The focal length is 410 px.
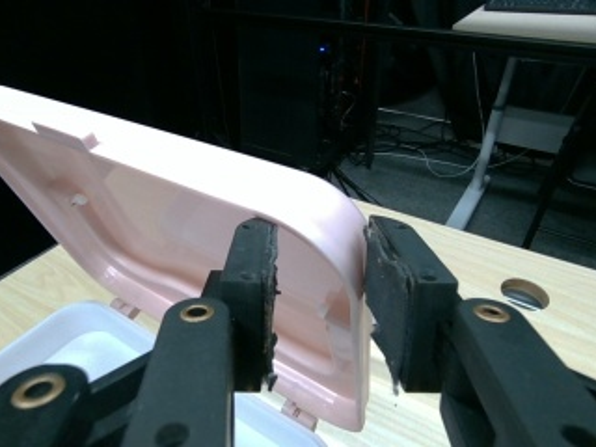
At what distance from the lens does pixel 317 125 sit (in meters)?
1.735

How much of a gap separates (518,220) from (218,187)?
1754 mm

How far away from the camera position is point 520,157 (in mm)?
1937

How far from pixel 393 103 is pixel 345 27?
1.166m

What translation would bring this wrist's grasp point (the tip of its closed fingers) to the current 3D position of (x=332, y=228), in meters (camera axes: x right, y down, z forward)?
(0.004, -0.005, 0.002)

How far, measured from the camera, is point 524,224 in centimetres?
160.5

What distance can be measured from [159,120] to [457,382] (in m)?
1.631

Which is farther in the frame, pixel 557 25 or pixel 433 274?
pixel 557 25

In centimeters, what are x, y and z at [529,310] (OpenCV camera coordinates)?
(25.4, 9.5, 44.9)

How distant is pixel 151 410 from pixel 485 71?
6.317 ft

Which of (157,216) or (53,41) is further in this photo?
(53,41)

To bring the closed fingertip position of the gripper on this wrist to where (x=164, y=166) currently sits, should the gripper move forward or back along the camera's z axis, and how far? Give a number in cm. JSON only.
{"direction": "forward", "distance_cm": 2.0}

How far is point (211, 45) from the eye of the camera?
1449 mm

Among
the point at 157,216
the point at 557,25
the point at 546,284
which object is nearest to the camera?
the point at 157,216

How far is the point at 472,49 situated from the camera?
101.2 centimetres

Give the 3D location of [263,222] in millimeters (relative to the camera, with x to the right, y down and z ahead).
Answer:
(-9, 0, 105)

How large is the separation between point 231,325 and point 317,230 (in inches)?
1.77

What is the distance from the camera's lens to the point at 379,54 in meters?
1.433

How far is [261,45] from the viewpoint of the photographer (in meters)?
1.533

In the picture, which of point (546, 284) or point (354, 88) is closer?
point (546, 284)

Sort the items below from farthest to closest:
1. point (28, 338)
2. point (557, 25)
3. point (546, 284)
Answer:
point (557, 25) > point (546, 284) > point (28, 338)

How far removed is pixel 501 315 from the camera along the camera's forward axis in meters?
0.071

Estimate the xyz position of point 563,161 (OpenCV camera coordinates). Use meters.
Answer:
(0.735, -0.173, 1.138)

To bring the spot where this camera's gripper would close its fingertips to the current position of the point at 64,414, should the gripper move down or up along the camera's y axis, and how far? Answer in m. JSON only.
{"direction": "down", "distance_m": 0.018}

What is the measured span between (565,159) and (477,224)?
50.7cm

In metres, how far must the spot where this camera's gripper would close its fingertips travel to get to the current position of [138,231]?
0.166

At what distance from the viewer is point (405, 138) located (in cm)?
221.3
